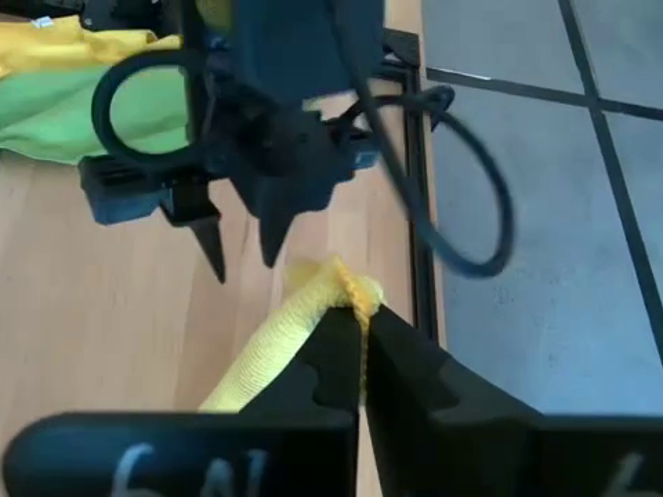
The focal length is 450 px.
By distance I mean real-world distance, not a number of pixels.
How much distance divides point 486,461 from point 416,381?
21mm

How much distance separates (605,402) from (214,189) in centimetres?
141.0

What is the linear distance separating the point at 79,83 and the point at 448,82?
1.56 m

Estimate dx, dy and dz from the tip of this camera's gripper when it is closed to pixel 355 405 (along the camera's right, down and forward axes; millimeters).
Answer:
(0, 3, -46)

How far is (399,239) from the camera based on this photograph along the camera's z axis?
1.778 ft

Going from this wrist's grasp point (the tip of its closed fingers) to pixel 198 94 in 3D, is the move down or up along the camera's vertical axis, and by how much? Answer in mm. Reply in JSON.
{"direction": "up", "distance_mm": 100}

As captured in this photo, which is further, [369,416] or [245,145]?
[245,145]

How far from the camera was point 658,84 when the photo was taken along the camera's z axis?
6.699 feet

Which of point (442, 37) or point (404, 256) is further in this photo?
point (442, 37)

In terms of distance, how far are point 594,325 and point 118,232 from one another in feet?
4.95

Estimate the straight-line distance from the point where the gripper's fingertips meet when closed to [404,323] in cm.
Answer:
1.9

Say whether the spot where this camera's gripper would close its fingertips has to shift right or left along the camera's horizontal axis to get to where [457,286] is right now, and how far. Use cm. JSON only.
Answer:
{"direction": "right", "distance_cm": 39.0}

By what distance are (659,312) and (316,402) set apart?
187.1 cm

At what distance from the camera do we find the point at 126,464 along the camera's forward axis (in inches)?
1.39

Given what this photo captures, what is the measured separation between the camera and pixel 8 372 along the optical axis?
0.39 meters

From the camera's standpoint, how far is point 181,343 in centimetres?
43.9

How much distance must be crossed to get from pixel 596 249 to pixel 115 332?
1640 mm

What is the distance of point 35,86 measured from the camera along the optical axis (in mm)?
468

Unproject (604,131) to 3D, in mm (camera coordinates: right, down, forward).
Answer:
(1087, -466, 1862)

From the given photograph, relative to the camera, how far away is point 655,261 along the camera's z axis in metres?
1.65

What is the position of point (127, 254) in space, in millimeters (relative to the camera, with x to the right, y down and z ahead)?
(-213, 7, 460)

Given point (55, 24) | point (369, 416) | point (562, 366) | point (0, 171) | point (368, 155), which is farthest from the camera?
point (562, 366)

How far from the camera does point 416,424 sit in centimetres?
7.0

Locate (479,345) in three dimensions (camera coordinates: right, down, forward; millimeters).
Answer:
(442, 292, 1381)

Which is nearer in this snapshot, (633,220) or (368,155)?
(368,155)

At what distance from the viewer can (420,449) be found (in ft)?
0.22

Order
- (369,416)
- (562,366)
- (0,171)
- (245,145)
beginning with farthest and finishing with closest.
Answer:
(562,366) > (0,171) > (245,145) > (369,416)
